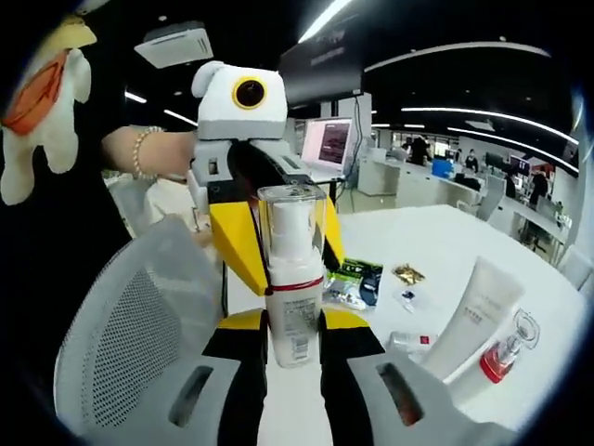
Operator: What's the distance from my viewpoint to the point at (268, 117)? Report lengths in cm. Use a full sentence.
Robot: Along the camera's viewing axis, the point at (268, 117) is 14.6 centimetres out.
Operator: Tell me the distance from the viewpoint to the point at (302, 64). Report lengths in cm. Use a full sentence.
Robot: Judging by eye, the point at (302, 64) is 67.5 centimetres from the camera.
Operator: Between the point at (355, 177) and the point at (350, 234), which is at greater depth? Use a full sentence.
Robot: Of the point at (355, 177) and the point at (350, 234), the one sitting further away is the point at (355, 177).
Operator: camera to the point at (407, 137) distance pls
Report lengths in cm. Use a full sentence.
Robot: From the viewpoint of this photo, the point at (407, 137) is 434.4 centimetres away.
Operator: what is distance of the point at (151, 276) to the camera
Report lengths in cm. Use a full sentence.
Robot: Measured from the camera, the point at (151, 276) is 21.1 centimetres away.
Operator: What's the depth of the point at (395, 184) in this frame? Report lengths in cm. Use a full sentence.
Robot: From the lens, the point at (395, 184) is about 351.8 centimetres away.
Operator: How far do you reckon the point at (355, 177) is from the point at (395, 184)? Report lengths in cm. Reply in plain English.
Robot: Straight-line distance, the point at (355, 177) to the point at (395, 184): 87.5 centimetres.
